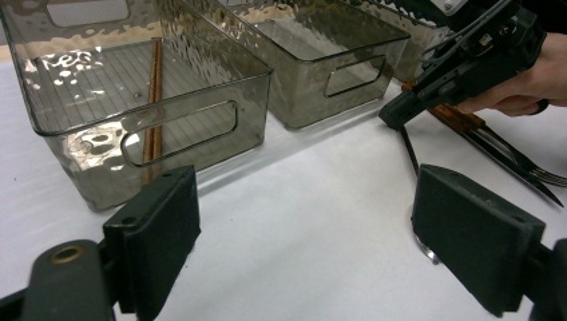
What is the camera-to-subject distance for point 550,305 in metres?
0.056

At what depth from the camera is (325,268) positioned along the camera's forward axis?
0.646 feet

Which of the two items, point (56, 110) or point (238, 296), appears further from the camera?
point (56, 110)

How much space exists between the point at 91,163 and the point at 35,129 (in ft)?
0.110

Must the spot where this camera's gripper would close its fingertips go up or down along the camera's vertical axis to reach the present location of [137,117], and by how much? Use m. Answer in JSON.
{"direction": "up", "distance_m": 0.034}

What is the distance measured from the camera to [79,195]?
0.214 m

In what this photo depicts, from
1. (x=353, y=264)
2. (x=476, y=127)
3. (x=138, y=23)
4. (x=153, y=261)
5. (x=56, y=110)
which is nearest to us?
(x=153, y=261)

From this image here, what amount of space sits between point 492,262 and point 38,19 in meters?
0.443

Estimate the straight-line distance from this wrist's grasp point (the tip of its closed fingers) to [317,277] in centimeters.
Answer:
10.5

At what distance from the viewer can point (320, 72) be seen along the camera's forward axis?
0.256 m

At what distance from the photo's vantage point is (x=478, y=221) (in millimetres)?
72

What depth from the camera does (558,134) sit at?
1.141ft

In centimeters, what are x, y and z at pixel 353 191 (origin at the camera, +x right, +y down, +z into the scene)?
(6.0, 2.7, 24.8)

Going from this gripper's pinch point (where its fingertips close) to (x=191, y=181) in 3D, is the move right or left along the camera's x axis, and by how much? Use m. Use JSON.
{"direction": "left", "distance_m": 0.039}

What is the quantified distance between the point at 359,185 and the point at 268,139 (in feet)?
0.312

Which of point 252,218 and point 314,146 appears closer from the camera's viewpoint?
point 252,218

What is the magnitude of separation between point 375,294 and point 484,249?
0.134 m

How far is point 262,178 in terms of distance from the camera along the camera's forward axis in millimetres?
246

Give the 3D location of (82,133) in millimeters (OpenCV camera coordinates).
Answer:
(-112, -15, 161)

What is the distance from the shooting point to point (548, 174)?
0.284 meters

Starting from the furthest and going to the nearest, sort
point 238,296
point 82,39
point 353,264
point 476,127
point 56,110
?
point 82,39 → point 476,127 → point 56,110 → point 353,264 → point 238,296

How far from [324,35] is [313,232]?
11.99 inches

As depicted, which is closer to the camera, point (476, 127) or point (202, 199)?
point (202, 199)

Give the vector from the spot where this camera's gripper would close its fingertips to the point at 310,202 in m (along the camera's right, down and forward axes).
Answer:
(0.013, 0.026, 0.120)

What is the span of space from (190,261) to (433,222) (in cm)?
15.4

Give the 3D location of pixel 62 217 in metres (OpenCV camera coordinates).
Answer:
(-0.153, 0.039, 0.199)

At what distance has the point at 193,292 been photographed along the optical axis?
17.6cm
